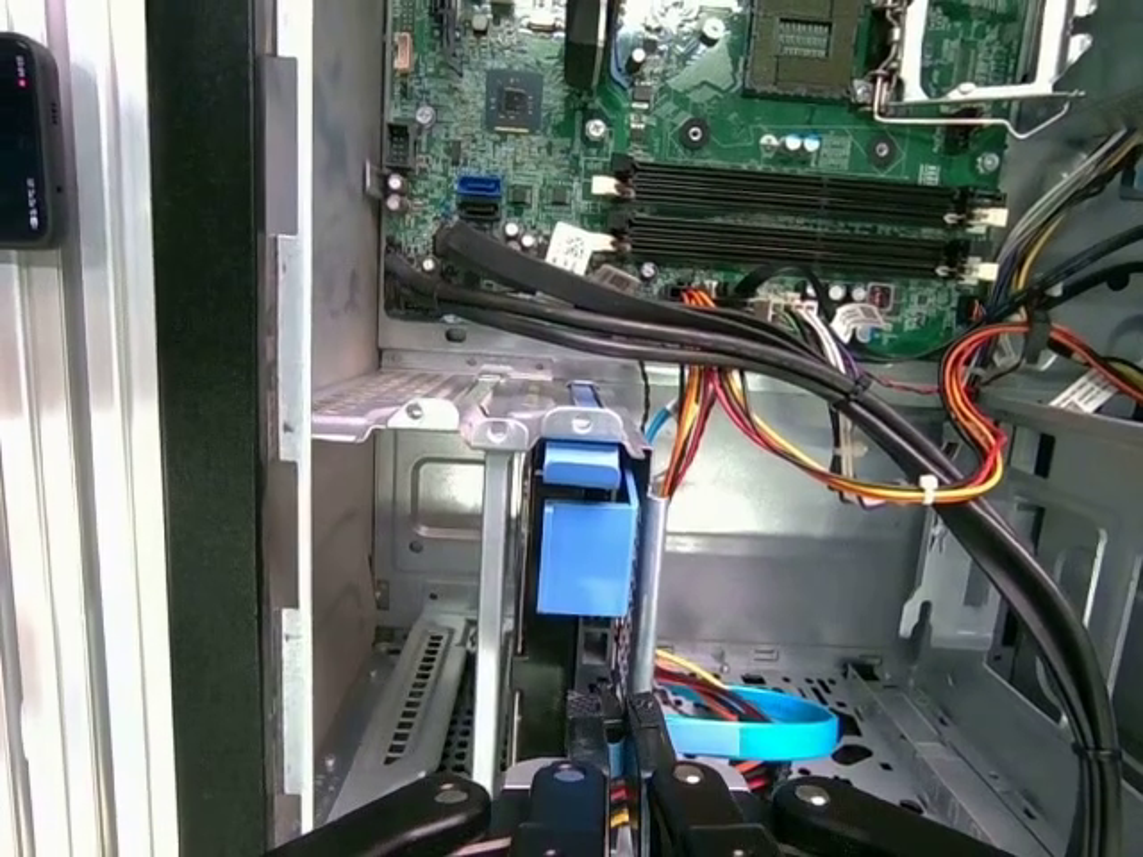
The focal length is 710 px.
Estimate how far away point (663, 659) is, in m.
0.223
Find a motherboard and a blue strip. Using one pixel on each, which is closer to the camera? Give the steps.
Motherboard: at (697, 141), depth ≈ 27.6 cm
Blue strip: at (795, 740), depth ≈ 17.8 cm
Compare the depths: 17.8 < 27.6
Closer: blue strip
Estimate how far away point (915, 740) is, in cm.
28.3
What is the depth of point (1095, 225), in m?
0.293
